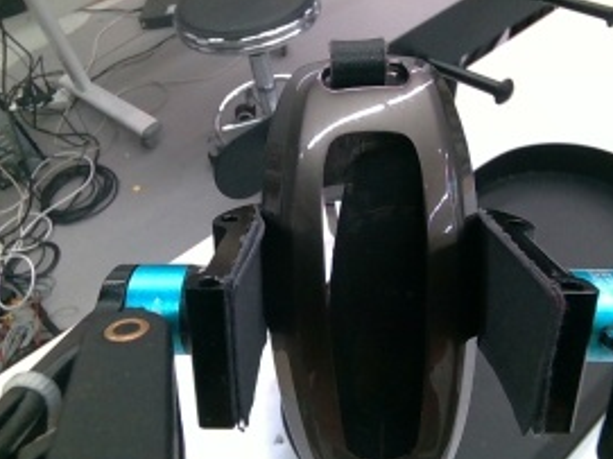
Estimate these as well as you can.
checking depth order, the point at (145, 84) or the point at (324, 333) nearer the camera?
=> The point at (324, 333)
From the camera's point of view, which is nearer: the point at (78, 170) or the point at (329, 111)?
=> The point at (329, 111)
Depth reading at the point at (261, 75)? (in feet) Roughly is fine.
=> Approx. 4 feet
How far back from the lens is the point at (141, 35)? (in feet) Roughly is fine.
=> Approx. 7 feet
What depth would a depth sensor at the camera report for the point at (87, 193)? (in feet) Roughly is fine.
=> Approx. 5 feet
